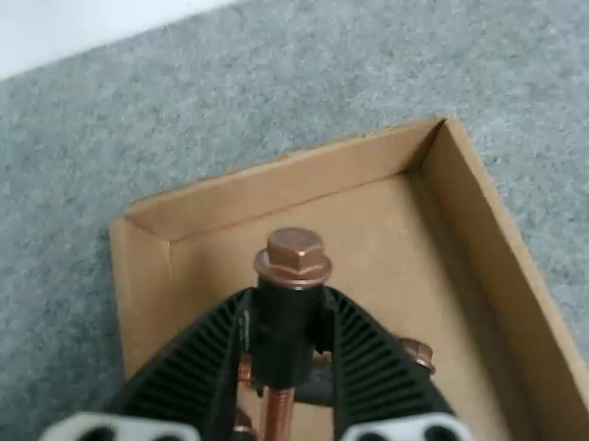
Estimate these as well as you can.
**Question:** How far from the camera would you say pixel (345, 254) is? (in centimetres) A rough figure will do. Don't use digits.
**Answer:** Twenty-one centimetres

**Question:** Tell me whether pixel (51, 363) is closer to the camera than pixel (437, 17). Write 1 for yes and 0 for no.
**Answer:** 1

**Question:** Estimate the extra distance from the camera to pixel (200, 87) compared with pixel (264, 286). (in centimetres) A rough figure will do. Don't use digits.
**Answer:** Sixteen centimetres

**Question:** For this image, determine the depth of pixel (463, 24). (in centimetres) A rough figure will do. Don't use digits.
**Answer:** Twenty-seven centimetres

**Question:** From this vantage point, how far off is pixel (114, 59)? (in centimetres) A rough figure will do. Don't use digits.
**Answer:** Twenty-eight centimetres

